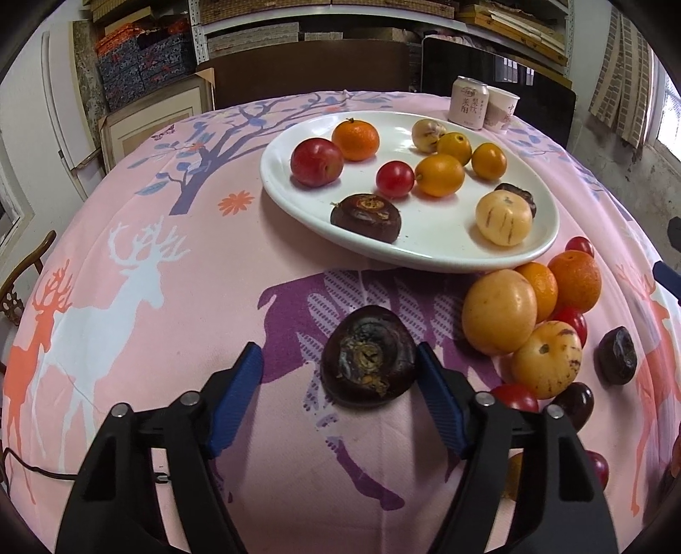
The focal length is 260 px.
Loading items starting from the right side of the image, is the red tomato seen at [516, 397] loaded after or before the dark wrinkled fruit seen at [370, 353]?
A) before B) after
A)
Rotating the picture 90 degrees counterclockwise, which would sit farther left, the dark wrinkled fruit seen at [370, 353] or the can seen at [467, 108]?
A) the dark wrinkled fruit B) the can
B)
